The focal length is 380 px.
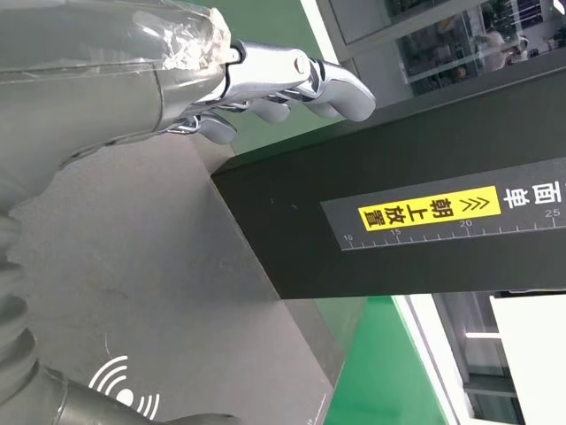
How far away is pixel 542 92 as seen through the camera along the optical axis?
188 millimetres

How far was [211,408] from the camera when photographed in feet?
0.930

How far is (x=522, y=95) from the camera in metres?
0.192

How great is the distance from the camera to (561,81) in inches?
7.19

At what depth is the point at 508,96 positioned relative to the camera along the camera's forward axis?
0.641ft
